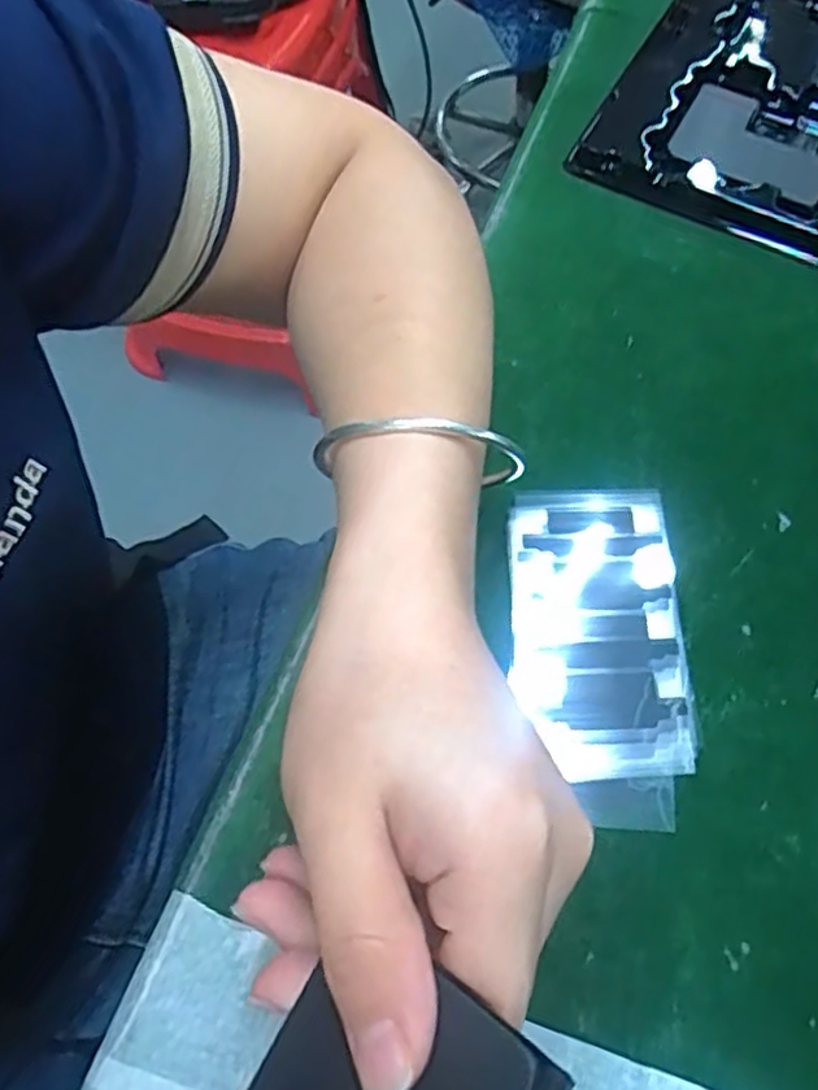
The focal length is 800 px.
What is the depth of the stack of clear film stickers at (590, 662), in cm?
27.8
